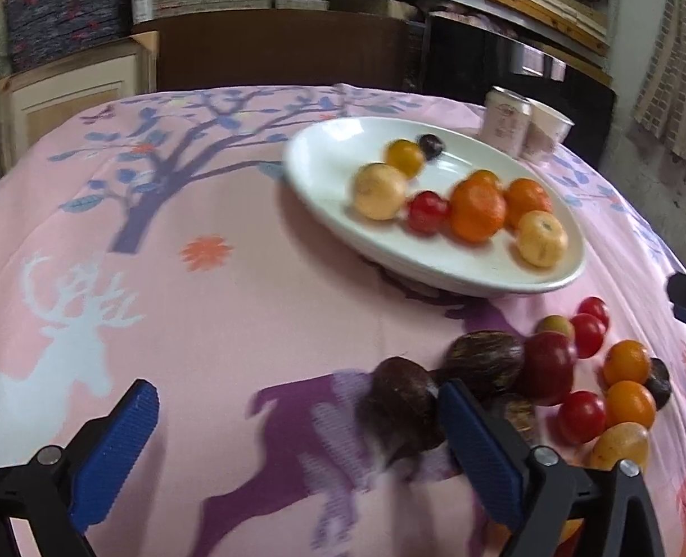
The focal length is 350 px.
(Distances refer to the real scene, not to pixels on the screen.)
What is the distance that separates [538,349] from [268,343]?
5.39 inches

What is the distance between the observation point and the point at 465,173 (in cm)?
33.5

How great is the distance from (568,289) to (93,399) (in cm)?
32.7

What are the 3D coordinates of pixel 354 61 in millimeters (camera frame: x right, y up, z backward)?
(60, 709, -976)

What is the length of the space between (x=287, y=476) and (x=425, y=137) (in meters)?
0.328

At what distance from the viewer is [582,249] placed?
0.722 ft

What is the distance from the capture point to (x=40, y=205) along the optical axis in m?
0.213

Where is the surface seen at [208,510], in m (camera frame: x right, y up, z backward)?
(-0.049, -0.091, -0.105)

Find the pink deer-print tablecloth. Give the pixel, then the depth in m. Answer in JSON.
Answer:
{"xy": [131, 311], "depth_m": 0.166}

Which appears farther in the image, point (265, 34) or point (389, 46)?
point (389, 46)

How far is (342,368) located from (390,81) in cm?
113.9

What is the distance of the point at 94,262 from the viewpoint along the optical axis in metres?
0.185

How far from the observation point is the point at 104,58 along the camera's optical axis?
28.95 inches

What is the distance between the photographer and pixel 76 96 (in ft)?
2.494

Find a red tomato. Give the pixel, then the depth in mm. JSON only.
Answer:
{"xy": [427, 211], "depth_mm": 225}

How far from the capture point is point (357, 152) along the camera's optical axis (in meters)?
0.317

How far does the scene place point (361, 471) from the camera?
129mm

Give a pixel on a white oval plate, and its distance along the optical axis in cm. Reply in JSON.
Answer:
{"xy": [329, 171], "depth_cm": 28.1}

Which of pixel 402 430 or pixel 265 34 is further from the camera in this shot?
pixel 265 34

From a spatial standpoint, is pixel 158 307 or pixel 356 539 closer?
pixel 356 539
